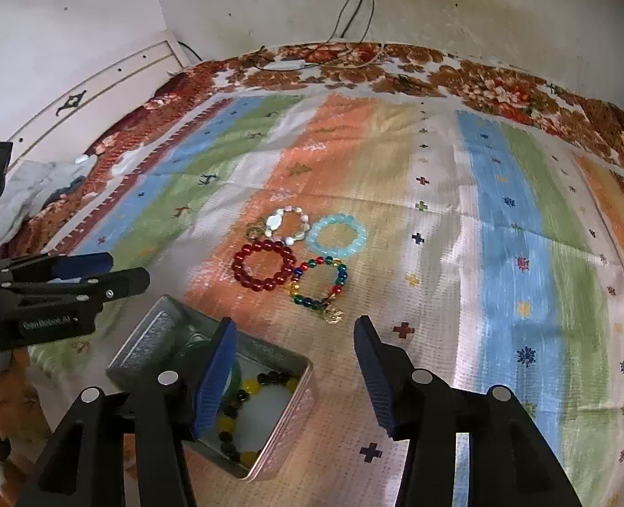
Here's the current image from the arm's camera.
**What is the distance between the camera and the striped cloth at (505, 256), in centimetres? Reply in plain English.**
27.4 cm or so.

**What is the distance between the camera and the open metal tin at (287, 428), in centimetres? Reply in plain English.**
14.8 cm or so.

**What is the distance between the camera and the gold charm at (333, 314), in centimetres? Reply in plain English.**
25.8 cm or so.

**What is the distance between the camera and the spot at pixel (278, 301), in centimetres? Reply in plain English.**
27.4 cm or so.

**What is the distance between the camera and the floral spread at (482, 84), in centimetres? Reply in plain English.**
60.8 cm or so.

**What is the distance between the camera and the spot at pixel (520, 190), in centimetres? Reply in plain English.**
34.5 cm or so.

